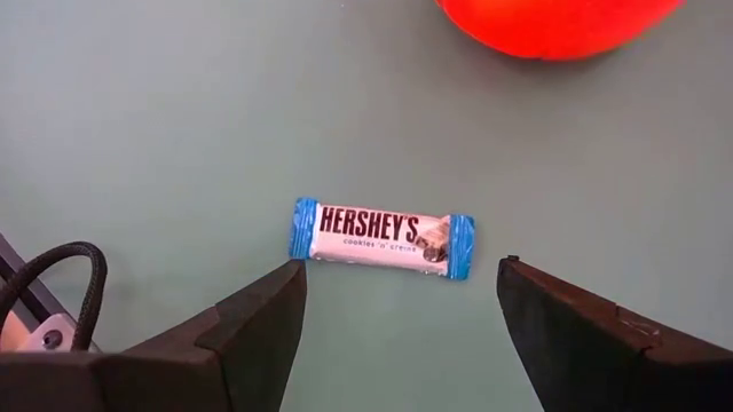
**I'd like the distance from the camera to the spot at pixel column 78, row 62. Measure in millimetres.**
~236 mm

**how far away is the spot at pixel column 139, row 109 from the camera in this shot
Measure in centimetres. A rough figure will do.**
~23 cm

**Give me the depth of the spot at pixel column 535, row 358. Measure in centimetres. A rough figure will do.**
~9 cm

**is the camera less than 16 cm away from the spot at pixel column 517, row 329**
yes

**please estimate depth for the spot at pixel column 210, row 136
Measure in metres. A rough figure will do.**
~0.22 m

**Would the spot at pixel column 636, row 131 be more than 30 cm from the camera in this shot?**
no

